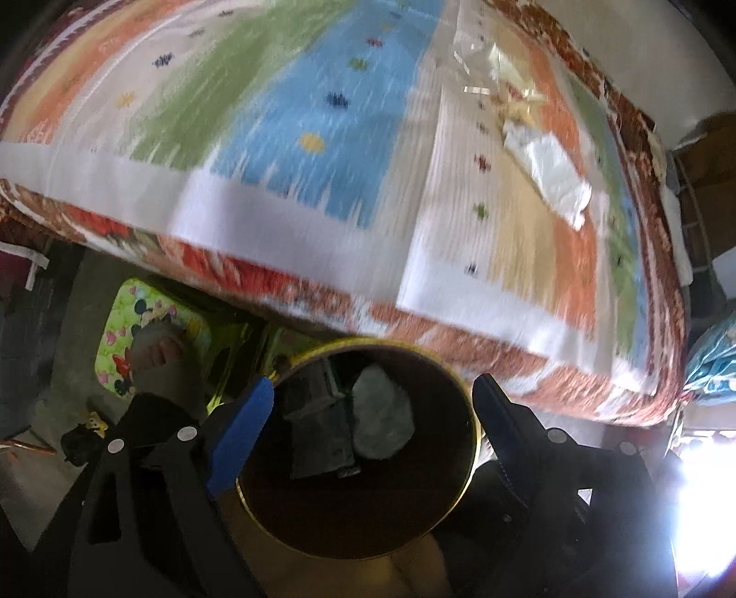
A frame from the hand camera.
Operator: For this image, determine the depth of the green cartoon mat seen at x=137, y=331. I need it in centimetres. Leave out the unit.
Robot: 34.4
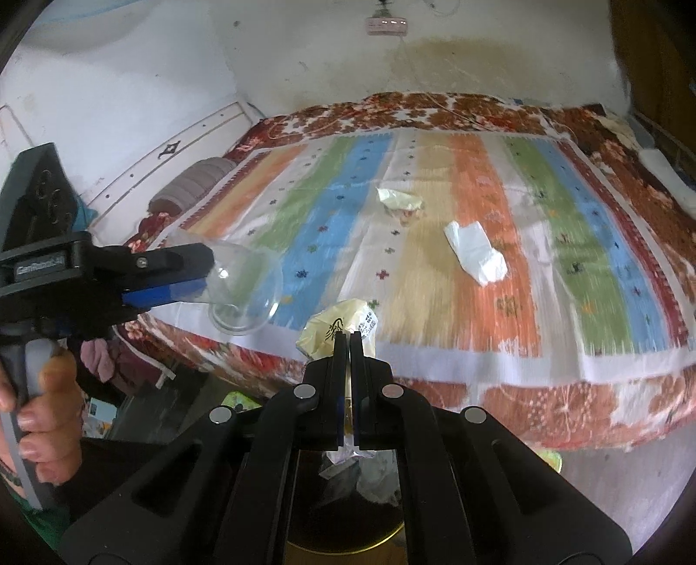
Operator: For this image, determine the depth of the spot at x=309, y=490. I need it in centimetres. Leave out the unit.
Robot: 38.0
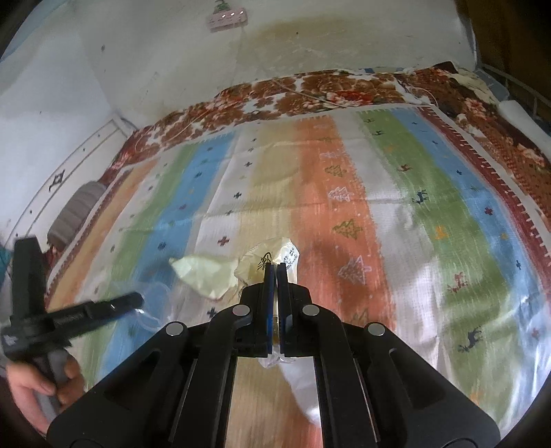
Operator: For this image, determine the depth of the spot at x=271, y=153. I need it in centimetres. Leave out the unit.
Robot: 48.9
